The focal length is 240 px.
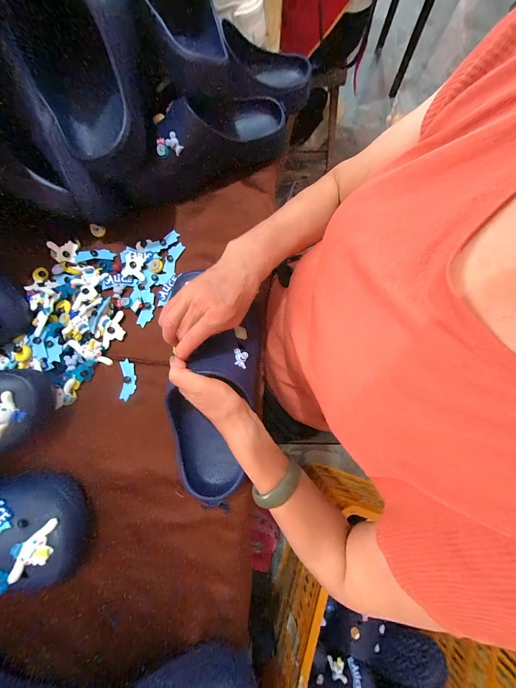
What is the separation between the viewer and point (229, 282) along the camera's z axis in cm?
24.9

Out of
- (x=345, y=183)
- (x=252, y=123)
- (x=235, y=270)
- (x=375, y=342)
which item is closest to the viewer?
(x=375, y=342)

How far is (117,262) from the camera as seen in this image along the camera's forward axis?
41.0cm

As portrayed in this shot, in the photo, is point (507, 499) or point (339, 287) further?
point (339, 287)

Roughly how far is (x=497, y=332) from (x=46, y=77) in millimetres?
522

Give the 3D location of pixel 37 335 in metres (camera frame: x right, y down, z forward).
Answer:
(-0.337, -0.011, 0.360)

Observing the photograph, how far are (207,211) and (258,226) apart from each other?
0.19 metres

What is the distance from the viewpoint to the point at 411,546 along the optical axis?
0.19 m

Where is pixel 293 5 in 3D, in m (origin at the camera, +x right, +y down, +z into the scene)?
(0.085, -0.809, 0.580)

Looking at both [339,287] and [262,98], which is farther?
[262,98]

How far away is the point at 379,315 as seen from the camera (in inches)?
7.53

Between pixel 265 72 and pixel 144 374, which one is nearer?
pixel 144 374

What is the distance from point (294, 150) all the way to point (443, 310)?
1.11 m

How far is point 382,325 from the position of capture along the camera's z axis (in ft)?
0.62

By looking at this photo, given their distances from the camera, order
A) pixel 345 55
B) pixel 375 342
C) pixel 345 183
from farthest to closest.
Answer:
pixel 345 55 > pixel 345 183 > pixel 375 342

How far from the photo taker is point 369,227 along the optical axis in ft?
0.69

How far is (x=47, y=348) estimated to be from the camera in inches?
14.14

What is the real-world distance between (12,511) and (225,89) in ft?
2.28

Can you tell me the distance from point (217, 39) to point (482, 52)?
395 mm

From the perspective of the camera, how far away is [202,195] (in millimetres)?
427

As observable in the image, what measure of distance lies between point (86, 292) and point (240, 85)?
437 mm

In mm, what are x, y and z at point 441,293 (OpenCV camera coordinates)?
(129, -35, 165)

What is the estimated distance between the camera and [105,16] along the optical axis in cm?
30.1
